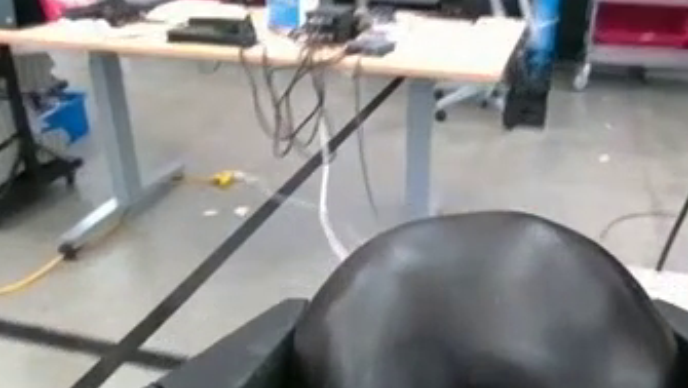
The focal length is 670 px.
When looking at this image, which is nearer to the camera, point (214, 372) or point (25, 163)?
point (214, 372)

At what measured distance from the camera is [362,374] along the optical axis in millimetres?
73

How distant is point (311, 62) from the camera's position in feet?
6.220

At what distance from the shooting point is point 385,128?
3.532 metres

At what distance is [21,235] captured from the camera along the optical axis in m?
2.626

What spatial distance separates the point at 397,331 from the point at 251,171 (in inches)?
120.44

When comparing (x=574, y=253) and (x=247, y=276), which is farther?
(x=247, y=276)

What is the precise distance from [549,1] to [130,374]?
3.184 meters

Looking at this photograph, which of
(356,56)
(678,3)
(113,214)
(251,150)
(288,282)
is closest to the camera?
(356,56)

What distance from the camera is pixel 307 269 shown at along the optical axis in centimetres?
235.8

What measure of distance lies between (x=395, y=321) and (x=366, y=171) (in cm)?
299.1

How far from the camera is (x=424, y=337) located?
0.230 feet

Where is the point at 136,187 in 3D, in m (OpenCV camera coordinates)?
(-0.829, -0.022, 2.798)

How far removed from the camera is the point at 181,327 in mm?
2080

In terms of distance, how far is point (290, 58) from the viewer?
1908 millimetres

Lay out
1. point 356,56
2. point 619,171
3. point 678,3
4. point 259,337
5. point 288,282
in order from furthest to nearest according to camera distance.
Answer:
point 678,3, point 619,171, point 288,282, point 356,56, point 259,337

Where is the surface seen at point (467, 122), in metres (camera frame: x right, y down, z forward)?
(0.687, -0.396, 3.643)

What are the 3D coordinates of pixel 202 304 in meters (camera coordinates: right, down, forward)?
(-0.449, 0.359, 2.190)

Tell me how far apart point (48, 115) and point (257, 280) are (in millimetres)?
1332

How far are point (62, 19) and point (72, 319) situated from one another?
3.190 ft

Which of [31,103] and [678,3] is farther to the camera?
[678,3]

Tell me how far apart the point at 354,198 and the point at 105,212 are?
38.37 inches

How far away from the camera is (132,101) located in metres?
3.991
